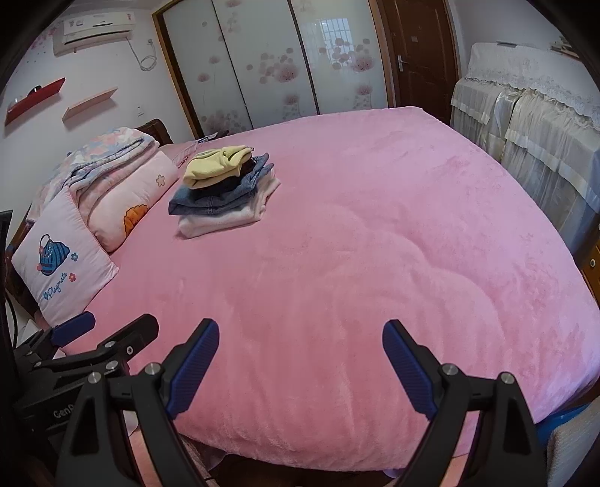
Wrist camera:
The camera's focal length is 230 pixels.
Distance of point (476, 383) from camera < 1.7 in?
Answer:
no
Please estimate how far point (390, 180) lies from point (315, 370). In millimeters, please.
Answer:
513 mm
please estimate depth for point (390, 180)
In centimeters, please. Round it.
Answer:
57 cm
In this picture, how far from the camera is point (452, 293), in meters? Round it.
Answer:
0.31 m
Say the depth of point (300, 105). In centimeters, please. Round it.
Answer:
184 cm
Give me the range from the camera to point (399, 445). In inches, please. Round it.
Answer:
7 in
